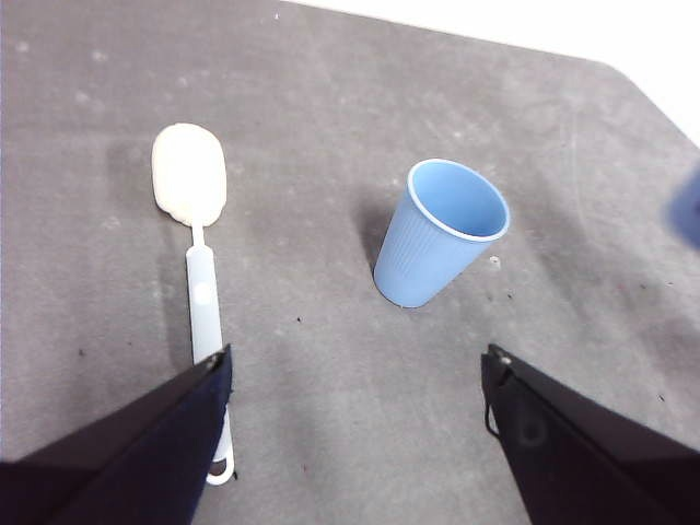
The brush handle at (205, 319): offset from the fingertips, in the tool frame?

Left: 102 millimetres / down: 79 millimetres / forward: 181 millimetres.

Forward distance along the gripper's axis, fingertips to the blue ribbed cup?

About 289 millimetres.

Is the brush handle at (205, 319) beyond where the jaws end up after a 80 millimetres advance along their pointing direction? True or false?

True.

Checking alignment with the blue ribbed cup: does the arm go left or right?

Right.

